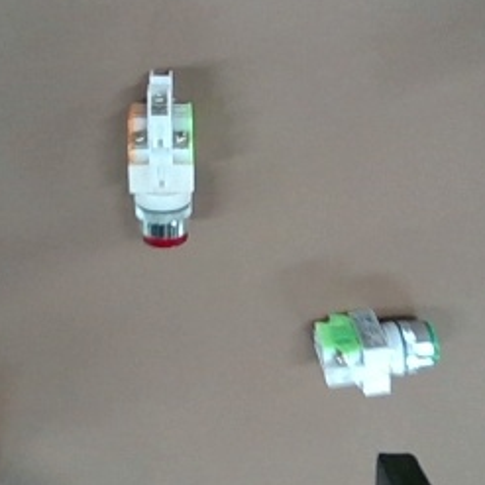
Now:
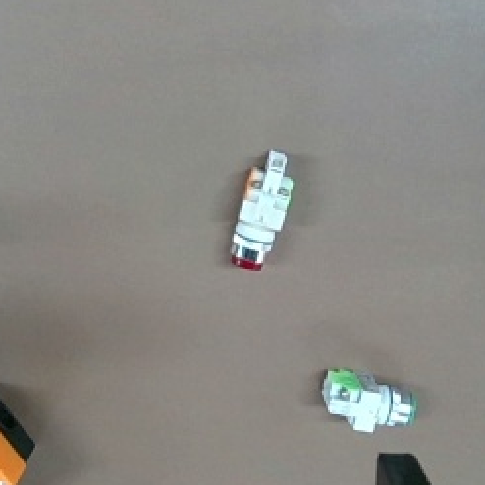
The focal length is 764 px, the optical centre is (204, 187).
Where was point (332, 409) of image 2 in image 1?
[331, 379]
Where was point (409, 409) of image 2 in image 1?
[430, 347]
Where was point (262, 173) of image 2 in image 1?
[143, 121]
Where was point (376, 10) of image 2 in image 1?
out of view
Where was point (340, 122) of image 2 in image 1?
[240, 1]
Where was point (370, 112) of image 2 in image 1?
out of view
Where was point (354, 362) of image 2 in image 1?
[347, 301]
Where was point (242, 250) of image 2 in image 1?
[149, 227]
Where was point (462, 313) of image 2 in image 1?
[476, 206]
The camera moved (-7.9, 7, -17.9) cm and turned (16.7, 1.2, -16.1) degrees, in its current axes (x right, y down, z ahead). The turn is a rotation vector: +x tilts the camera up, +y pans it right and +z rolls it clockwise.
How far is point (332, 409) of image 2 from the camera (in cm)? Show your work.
In image 1: (331, 379)
Lens distortion: small
Corrected for the turn = (331, 379) rotated by (-16.7, -1.2, 16.1) degrees = (231, 670)
Disparity in y = 670 - 409 = 261 px
Pixels from centre = 670 - 187 = 483 px
Depth = (focal length × move down - pixels from centre × move ahead) / disparity = (764 × 7 - 483 × (-17.9)) / 261 = (5348 - (-8645.7)) / 261 = 13993.7 / 261 = 53.6 cm
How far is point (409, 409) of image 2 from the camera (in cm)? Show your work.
In image 1: (430, 347)
Lens distortion: small
Corrected for the turn = (430, 347) rotated by (-16.7, -1.2, 16.1) degrees = (347, 662)
Disparity in y = 662 - 409 = 253 px
Pixels from centre = 662 - 187 = 475 px
Depth = (focal length × move down - pixels from centre × move ahead) / disparity = (764 × 7 - 475 × (-17.9)) / 253 = (5348 - (-8502.5)) / 253 = 13850.5 / 253 = 54.7 cm
